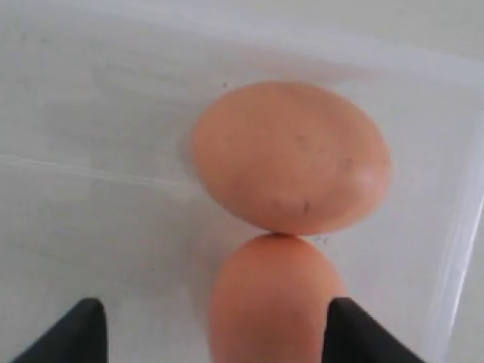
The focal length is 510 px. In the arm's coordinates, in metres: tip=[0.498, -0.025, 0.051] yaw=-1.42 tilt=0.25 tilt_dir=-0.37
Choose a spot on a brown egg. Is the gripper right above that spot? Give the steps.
Brown egg: at (289, 156)
Spot straight below the gripper: (196, 269)
Error right in the picture ≈ 0.019 m
Error up in the picture ≈ 0.041 m
Picture right, in the arm's axes = (cos(yaw), sin(yaw)) = (cos(-1.42), sin(-1.42)) = (0.150, -0.989)
Picture up, in the arm's axes = (-sin(yaw), cos(yaw)) = (0.989, 0.150)
Move = error right · picture right + error up · picture up = 0.019 · (0.150, -0.989) + 0.041 · (0.989, 0.150) = (0.043, -0.013) m
Goal = tip + move = (0.498, -0.025) + (0.043, -0.013) = (0.541, -0.038) m
Distance to move = √(0.043² + (-0.013)²) = 0.045 m
Lined up (within 0.02 m)? 0.045 ≥ 0.02, so no
